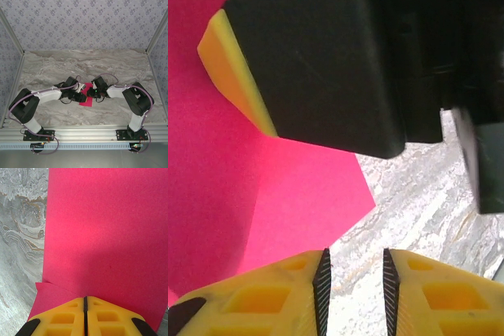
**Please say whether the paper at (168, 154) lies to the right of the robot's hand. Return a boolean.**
False

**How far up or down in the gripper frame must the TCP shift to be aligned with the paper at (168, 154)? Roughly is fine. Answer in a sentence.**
You need 2 cm up.

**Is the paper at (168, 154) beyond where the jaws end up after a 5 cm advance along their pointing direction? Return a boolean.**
False

